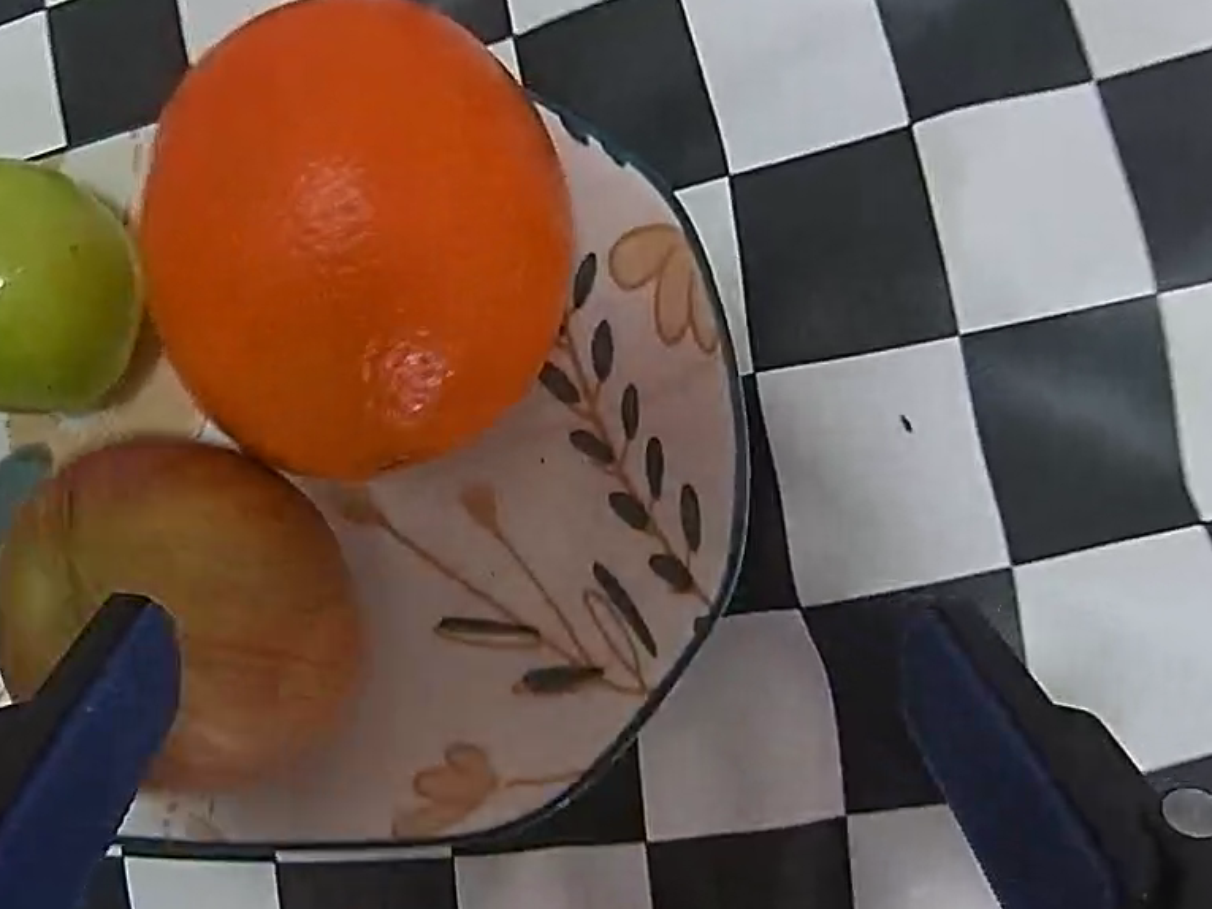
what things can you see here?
an orange, a green fruit and a reddish-yellow fruit on a patterned plate, on a black and white checkered cloth, with two gripper fingers in front.
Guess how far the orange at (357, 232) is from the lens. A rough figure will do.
approx. 143 mm
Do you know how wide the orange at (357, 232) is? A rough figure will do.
approx. 75 mm
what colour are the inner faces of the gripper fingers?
dark blue
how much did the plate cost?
can't tell from the photo
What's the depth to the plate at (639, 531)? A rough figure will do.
approx. 179 mm
